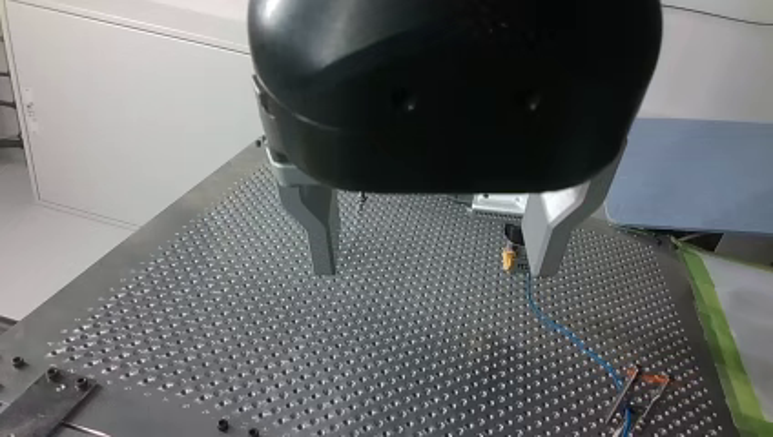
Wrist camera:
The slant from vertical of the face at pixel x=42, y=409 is 89°.
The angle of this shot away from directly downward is 61°.
